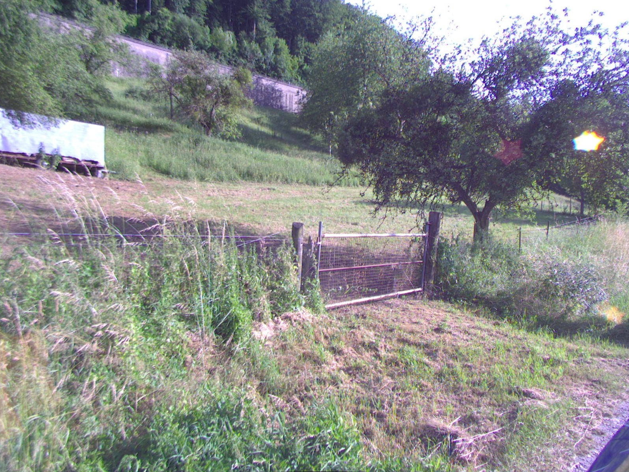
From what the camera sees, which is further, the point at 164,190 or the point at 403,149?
the point at 164,190

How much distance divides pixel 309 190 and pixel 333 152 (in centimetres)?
1550

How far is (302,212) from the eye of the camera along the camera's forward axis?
61.7 ft

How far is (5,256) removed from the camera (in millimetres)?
6906

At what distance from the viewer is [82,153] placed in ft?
63.7

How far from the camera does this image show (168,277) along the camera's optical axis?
169 inches

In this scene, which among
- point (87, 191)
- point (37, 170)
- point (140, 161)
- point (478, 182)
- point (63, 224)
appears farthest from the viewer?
point (140, 161)

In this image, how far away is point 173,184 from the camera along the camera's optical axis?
2209 cm

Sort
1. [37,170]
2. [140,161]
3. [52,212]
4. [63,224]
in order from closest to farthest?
[63,224], [52,212], [37,170], [140,161]

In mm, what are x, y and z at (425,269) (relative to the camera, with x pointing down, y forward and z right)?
(657, 7853, 2252)

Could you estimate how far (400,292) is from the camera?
7271mm

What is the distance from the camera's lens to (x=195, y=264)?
183 inches

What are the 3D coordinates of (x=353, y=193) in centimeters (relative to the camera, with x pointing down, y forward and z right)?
(-296, 2826, 286)

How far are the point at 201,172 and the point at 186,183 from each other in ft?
8.37

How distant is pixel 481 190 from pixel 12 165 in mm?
21178

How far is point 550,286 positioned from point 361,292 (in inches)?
144

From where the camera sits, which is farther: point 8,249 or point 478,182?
point 478,182

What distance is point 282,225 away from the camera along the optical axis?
15.4 metres

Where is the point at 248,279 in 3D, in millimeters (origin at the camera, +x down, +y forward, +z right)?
(520, 4945, -832)

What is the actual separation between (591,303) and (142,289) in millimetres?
8018

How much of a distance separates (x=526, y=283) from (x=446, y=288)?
1.93 m

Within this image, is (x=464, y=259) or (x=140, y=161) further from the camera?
(x=140, y=161)

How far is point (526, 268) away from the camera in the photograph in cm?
928
